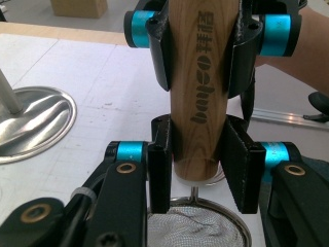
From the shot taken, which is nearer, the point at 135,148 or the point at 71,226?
the point at 71,226

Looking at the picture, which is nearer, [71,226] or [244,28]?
[71,226]

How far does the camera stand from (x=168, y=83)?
0.091 metres

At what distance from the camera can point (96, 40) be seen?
50.2cm

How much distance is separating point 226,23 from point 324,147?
4.029ft

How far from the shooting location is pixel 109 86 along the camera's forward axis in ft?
1.248

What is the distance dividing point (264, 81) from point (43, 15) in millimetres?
1959

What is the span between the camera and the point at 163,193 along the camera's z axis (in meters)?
0.077

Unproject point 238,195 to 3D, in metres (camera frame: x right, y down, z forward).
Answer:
(0.026, 0.025, 0.077)

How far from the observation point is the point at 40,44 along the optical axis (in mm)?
469

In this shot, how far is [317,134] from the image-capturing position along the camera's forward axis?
3.602 ft

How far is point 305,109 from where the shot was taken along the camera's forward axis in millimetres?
1218

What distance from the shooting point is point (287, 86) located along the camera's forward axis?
1.357 meters

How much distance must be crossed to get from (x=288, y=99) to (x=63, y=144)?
4.333 ft

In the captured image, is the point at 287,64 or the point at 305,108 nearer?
the point at 287,64

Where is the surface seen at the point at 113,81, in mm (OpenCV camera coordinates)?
(-88, -72, 391)

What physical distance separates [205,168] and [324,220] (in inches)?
1.93
